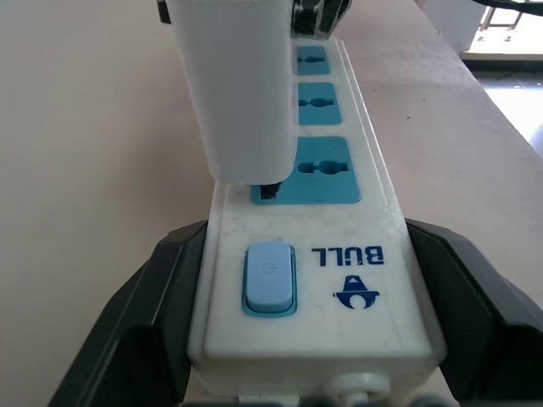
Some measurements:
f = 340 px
The surface at (468, 257) is at a depth of 70 mm.
The z-distance from the camera to the surface at (232, 64) is 67 mm.
Seen from the camera, the surface at (514, 255) lies further off than the surface at (190, 296) by about 49 mm.
distance from the surface at (475, 164) to the surface at (499, 196) is roughly 21 mm
